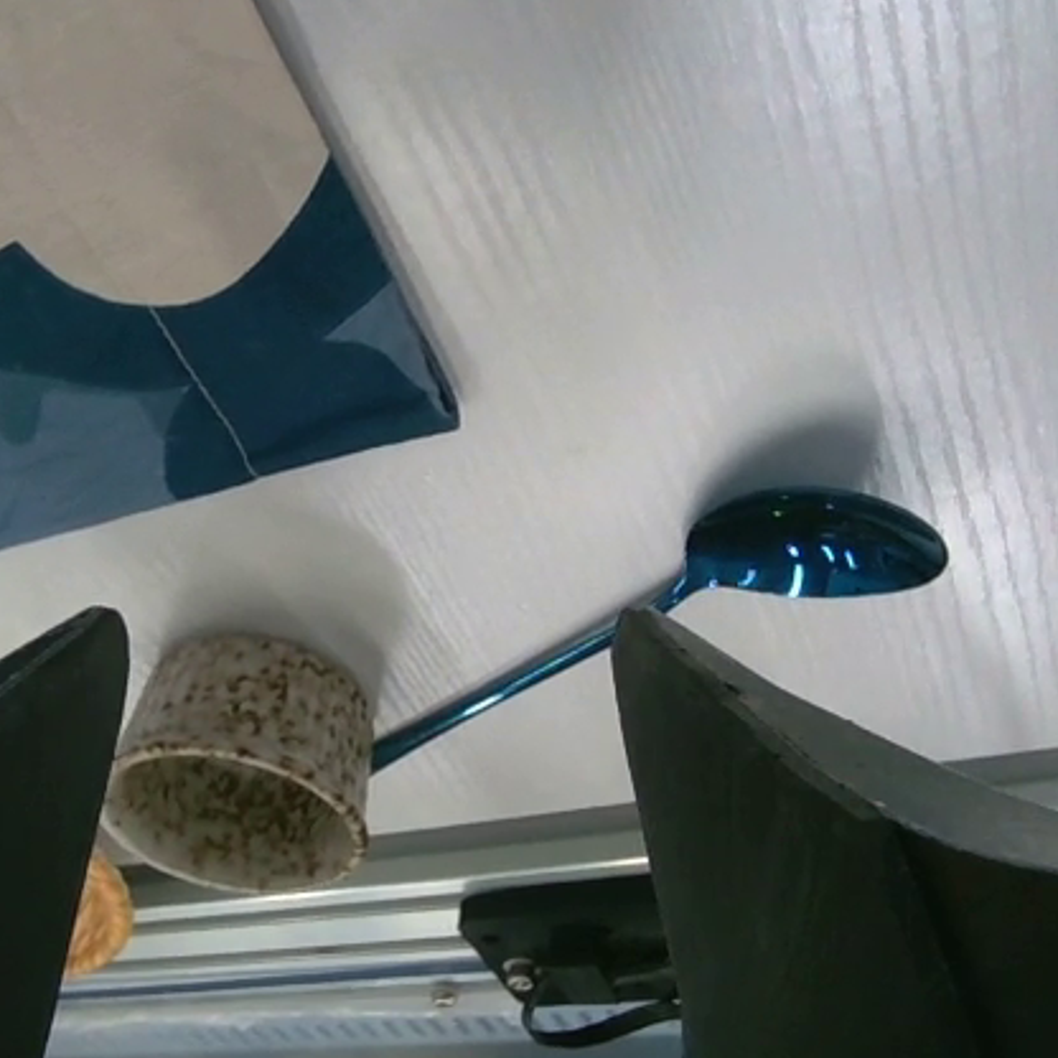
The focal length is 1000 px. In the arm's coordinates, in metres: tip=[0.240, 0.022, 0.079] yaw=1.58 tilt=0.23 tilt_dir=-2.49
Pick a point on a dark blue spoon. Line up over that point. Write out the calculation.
Dark blue spoon: at (784, 540)
Spot straight below the gripper: (416, 377)
Offset right in the picture ~ 0.076 m
Offset up in the picture ~ -0.023 m
Picture right, in the arm's axes = (cos(yaw), sin(yaw)) = (cos(1.58), sin(1.58)) = (-0.009, 1.000)
Picture up, in the arm's axes = (-sin(yaw), cos(yaw)) = (-1.000, -0.009)
Move = offset right * picture right + offset up * picture up = 0.076 * (-0.009, 1.000) + (-0.023) * (-1.000, -0.009) = (0.022, 0.076) m
Target = tip + move = (0.240, 0.022) + (0.022, 0.076) = (0.262, 0.098) m
Length of the move = sqrt(0.022**2 + 0.076**2) = 0.079 m
Lined up before the move (within 0.02 m)? 0.079 >= 0.02, so no
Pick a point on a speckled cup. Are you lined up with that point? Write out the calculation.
Speckled cup: at (225, 715)
Spot straight below the gripper: (416, 377)
Offset right in the picture ~ -0.042 m
Offset up in the picture ~ -0.089 m
Picture right, in the arm's axes = (cos(yaw), sin(yaw)) = (cos(1.58), sin(1.58)) = (-0.009, 1.000)
Picture up, in the arm's axes = (-sin(yaw), cos(yaw)) = (-1.000, -0.009)
Move = offset right * picture right + offset up * picture up = -0.042 * (-0.009, 1.000) + (-0.089) * (-1.000, -0.009) = (0.089, -0.041) m
Target = tip + move = (0.240, 0.022) + (0.089, -0.041) = (0.329, -0.019) m
Length of the move = sqrt(0.089**2 + (-0.041)**2) = 0.098 m
Lined up (within 0.02 m)? 0.098 >= 0.02, so no
